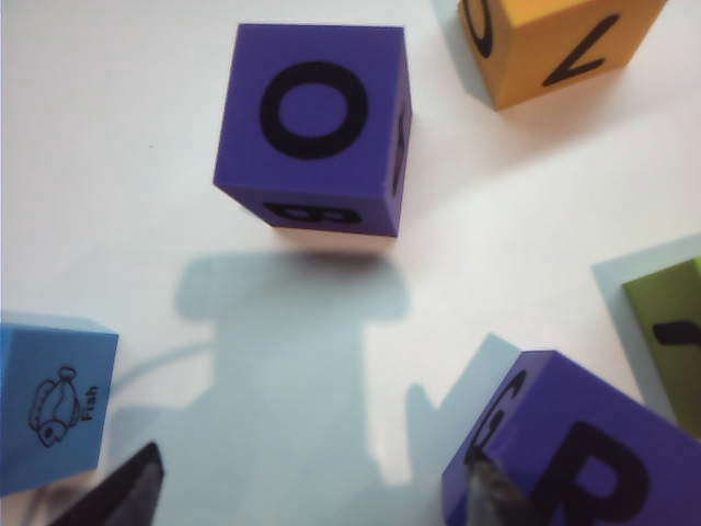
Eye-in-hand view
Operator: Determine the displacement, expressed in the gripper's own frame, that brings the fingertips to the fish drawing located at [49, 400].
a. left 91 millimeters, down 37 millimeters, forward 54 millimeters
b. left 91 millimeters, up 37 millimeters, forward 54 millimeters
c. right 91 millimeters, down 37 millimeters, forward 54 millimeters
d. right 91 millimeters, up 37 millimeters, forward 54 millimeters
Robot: a.
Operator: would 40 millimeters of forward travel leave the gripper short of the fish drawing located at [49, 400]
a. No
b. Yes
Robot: b.
